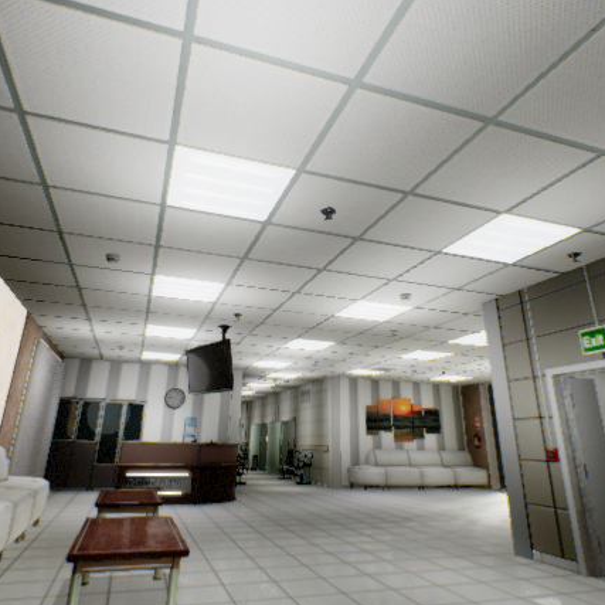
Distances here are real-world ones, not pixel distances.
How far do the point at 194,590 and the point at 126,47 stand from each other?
14.4 ft

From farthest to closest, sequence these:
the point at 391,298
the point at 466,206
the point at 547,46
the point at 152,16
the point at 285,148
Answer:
the point at 391,298 > the point at 466,206 > the point at 285,148 > the point at 547,46 > the point at 152,16

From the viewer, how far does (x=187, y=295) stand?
681 centimetres

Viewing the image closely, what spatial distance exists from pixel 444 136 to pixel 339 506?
28.9ft

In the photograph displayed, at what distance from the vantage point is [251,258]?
17.6 feet

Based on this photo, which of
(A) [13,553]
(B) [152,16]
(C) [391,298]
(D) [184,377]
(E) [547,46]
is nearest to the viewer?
(B) [152,16]

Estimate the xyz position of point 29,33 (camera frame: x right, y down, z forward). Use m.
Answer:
(-1.48, -1.46, 2.31)

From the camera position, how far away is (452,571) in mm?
5132

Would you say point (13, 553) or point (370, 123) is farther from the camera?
point (13, 553)

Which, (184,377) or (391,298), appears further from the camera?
(184,377)

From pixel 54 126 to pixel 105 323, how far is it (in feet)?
20.2

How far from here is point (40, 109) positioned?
2.89 metres

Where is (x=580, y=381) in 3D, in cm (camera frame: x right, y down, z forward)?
(343, 96, 580)

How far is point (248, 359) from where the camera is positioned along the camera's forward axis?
1215 centimetres

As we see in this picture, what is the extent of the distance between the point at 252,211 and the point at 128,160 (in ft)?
4.00

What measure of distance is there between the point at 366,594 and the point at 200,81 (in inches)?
174

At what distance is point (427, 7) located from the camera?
217cm

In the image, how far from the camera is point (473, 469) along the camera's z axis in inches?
591

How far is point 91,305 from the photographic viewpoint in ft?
24.3

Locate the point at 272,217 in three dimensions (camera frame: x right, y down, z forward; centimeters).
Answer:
(-30, -84, 437)

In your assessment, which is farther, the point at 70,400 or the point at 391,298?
the point at 70,400

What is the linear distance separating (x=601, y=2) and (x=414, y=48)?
2.90 ft

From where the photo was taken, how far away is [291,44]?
238 centimetres
